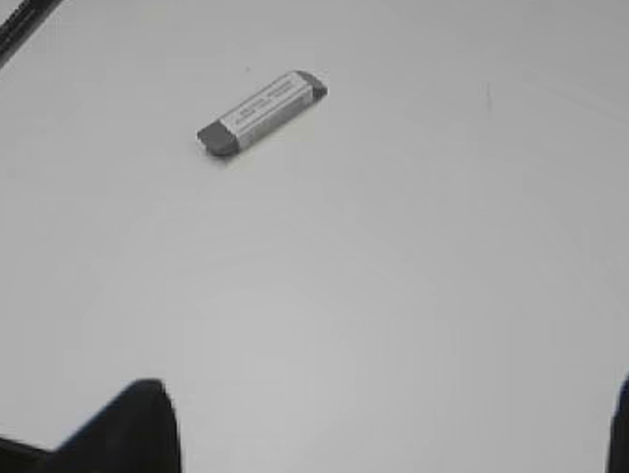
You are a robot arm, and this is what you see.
range to the surface at 559,81: 43 centimetres
the surface at 468,38-the surface at 365,429 closer to camera: the surface at 365,429
camera depth of the surface at 592,256: 37 centimetres
depth at the surface at 8,23: 47 centimetres
depth to the surface at 388,343: 36 centimetres
the surface at 293,416 observed depth: 35 centimetres
